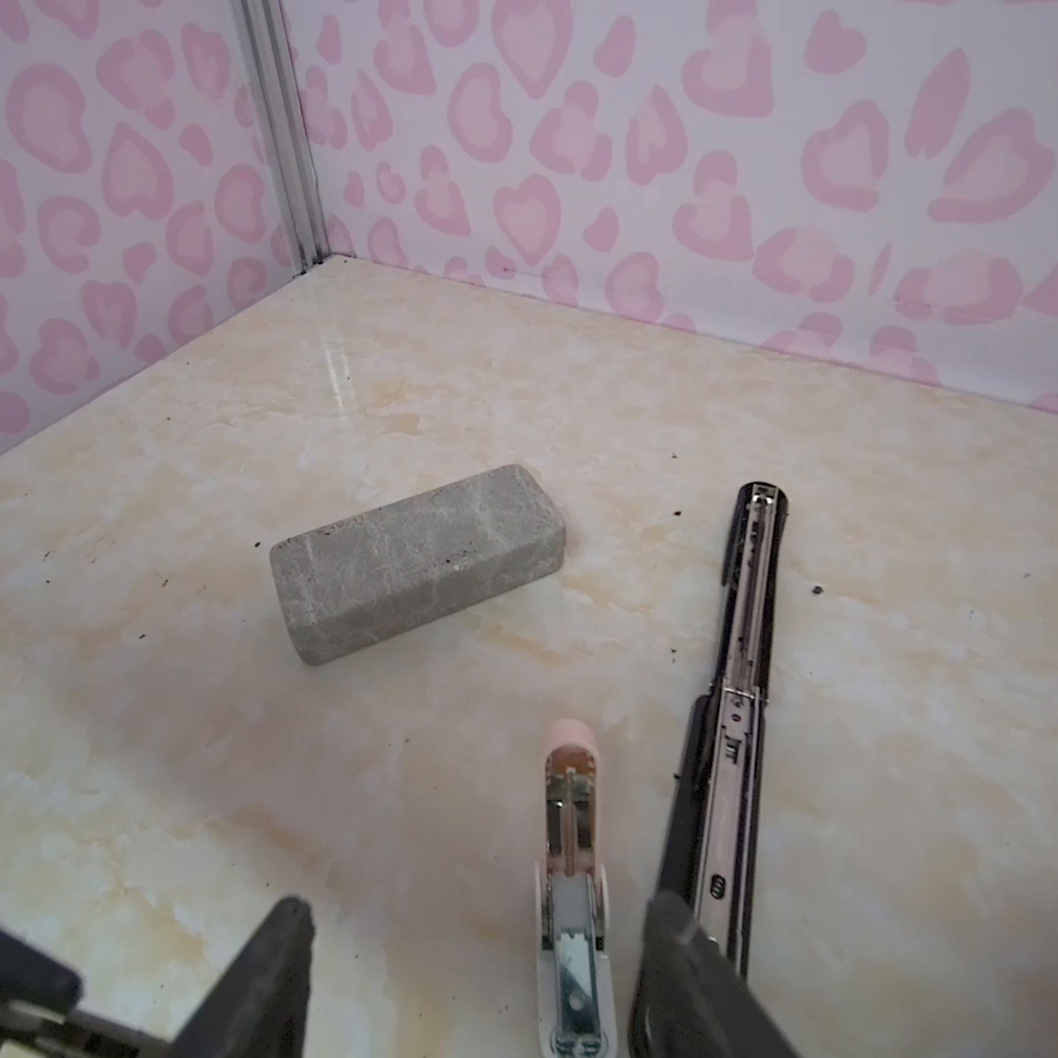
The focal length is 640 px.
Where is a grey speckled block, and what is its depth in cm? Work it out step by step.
Pixel: (385, 570)
Edge pixels: (283, 609), (553, 505)
Size in pixels = √((553 − 283)² + (609 − 505)²) = 289 px
True size ≈ 15.7 cm
Distance from the camera = focal length × true size / size in pixels = 640 × 15.7 / 289 = 34.8 cm
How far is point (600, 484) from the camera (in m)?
0.43
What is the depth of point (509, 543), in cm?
34.8
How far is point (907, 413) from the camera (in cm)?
45.5
